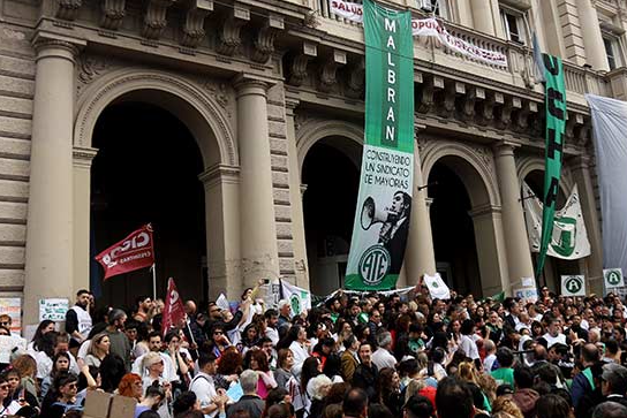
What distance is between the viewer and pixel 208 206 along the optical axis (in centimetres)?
1357

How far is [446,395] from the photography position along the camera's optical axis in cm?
438

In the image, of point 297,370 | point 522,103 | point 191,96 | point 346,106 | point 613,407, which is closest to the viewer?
point 613,407

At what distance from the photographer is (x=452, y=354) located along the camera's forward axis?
34.0 feet

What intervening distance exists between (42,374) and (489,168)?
14.0 meters

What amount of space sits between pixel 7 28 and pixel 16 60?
0.58m

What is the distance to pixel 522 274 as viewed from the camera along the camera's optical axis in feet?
60.9

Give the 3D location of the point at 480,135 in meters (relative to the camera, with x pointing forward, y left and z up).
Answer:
(18.74, -4.60, 2.05)

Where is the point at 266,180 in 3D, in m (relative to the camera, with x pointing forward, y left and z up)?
(13.27, 0.88, 0.58)

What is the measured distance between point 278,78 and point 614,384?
32.3ft

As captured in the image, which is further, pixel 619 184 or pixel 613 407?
pixel 619 184

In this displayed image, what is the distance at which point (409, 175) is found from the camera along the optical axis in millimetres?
15221

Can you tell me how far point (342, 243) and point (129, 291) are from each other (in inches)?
241

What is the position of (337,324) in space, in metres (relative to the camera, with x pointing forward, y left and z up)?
(10.88, -0.38, -1.77)

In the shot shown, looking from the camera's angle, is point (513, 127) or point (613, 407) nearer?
point (613, 407)

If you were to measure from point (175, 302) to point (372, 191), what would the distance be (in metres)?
6.02

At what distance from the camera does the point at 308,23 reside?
14.4 metres

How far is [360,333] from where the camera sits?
10.4m

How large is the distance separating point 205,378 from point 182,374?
120 centimetres

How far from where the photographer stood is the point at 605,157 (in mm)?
20504

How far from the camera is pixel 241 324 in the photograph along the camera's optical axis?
11.3 metres

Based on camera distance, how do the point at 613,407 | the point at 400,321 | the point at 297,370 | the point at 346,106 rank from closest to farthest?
the point at 613,407 < the point at 297,370 < the point at 400,321 < the point at 346,106

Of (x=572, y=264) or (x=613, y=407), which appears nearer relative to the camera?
(x=613, y=407)
